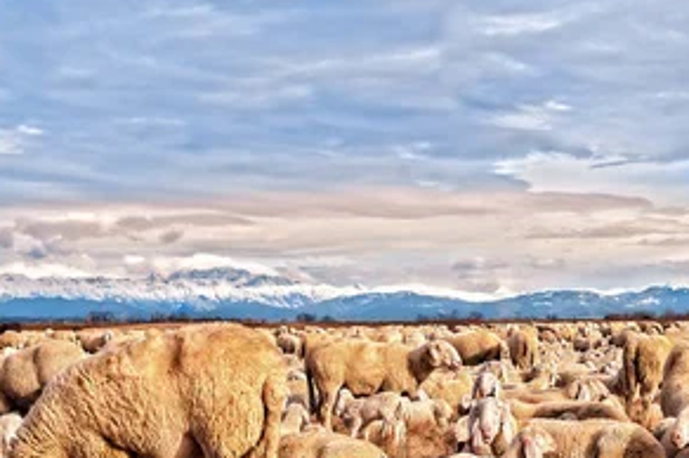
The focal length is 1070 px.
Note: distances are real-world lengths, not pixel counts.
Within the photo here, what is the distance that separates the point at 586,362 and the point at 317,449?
76.0 ft

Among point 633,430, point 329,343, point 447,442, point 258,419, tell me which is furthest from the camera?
point 329,343

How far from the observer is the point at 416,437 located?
17.2 metres

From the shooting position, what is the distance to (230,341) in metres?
8.52

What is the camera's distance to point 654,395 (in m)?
20.2

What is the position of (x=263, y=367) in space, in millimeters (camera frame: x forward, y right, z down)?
(8519, -638, 1096)

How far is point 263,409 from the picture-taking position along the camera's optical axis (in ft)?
28.1

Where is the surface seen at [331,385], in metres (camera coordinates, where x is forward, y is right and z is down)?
(21.51, -0.26, 3.16)

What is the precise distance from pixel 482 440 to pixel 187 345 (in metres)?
6.34

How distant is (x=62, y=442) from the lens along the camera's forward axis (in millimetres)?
8712

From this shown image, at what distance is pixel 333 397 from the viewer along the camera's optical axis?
836 inches

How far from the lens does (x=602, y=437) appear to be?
1313cm

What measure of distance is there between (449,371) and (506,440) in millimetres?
10806

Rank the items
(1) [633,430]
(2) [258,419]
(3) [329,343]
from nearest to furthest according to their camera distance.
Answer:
(2) [258,419]
(1) [633,430]
(3) [329,343]

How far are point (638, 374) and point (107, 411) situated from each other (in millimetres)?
14113

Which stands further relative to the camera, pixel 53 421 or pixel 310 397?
pixel 310 397

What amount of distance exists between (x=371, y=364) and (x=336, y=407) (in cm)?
165

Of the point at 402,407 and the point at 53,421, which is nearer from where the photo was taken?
the point at 53,421

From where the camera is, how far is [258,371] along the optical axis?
27.8 ft

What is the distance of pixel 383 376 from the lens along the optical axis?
73.9 feet

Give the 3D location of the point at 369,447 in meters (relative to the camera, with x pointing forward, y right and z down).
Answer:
(12.48, 0.29, 2.57)

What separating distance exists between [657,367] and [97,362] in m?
14.0
